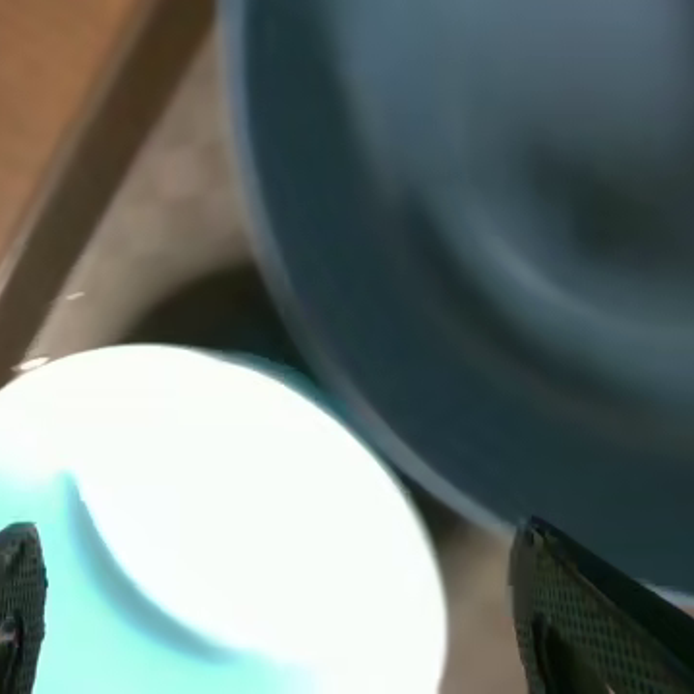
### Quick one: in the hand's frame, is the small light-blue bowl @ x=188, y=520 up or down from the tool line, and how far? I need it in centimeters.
5.3 cm down

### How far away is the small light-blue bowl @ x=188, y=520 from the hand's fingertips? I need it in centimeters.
9.5 cm

